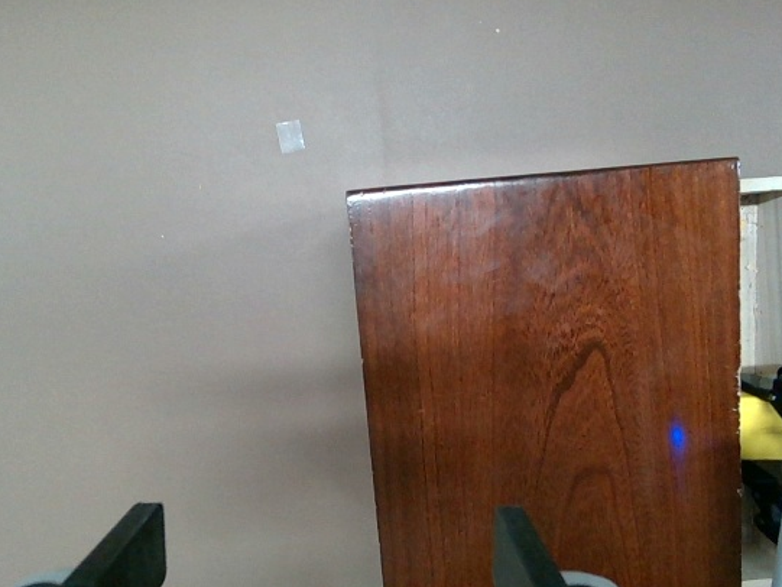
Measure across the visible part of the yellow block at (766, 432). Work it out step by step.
Actual span ≈ 4.3 cm
Opposite edges: (766, 402), (766, 459)
Span in pixels = 459 - 402 = 57 px
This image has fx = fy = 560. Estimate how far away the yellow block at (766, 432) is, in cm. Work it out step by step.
Depth = focal length · actual span / span in pixels = 560 · 4.3 / 57 = 42.2 cm
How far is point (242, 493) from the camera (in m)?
0.61
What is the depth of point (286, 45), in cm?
55.1
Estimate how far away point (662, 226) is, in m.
0.36
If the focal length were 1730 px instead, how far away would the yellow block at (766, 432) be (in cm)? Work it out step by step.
Depth = focal length · actual span / span in pixels = 1730 · 4.3 / 57 = 130.5 cm
